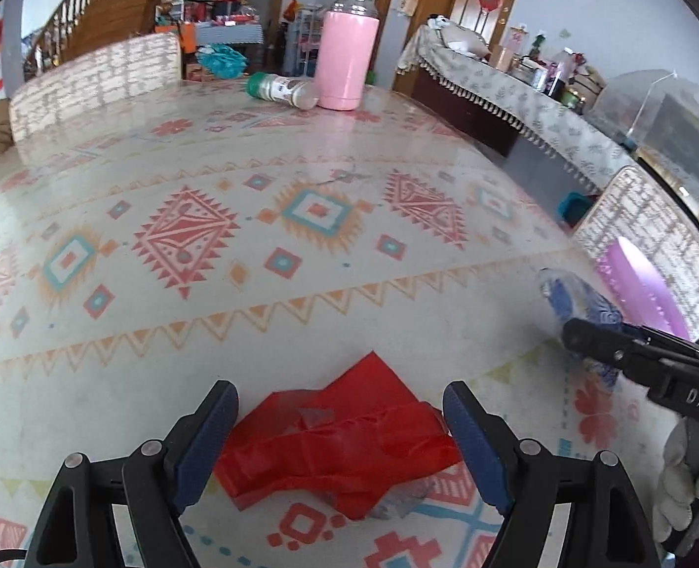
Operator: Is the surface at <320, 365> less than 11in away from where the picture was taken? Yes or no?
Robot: Yes
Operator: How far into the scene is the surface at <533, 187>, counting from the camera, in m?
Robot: Roughly 1.453m
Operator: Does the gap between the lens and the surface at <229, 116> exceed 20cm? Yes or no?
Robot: Yes
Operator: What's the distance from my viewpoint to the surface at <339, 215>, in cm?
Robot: Roughly 21.0cm
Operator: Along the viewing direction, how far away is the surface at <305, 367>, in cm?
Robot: Roughly 13.4cm
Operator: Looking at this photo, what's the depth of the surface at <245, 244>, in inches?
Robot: Roughly 6.9in
